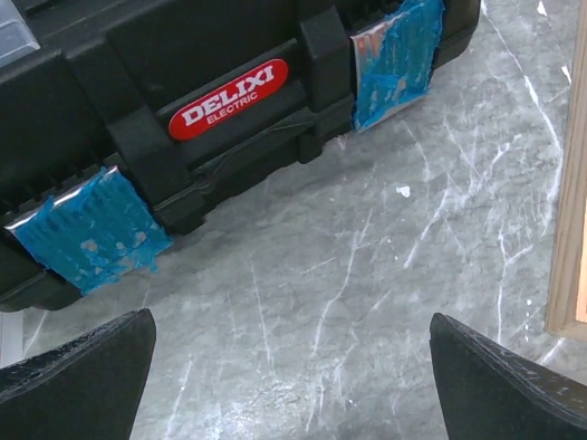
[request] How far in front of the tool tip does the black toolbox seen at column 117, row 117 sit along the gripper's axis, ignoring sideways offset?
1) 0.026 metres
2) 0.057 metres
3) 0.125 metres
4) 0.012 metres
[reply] 3
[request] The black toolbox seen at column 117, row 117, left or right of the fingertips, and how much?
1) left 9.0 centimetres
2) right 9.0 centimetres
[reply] 1
